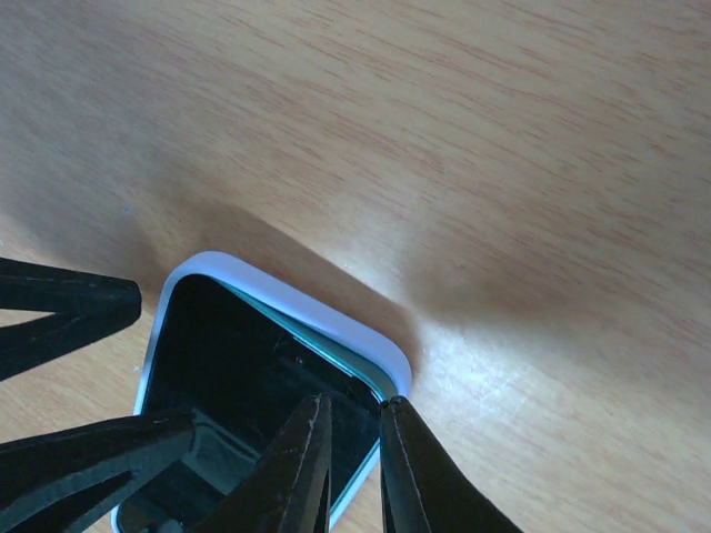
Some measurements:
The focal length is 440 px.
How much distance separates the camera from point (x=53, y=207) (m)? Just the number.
0.152
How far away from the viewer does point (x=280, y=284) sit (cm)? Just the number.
12.1
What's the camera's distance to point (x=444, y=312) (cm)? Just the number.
11.5
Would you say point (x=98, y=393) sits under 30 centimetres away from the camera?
Yep.
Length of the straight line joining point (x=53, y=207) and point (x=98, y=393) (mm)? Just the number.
76
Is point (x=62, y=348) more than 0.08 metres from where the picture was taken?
Yep.
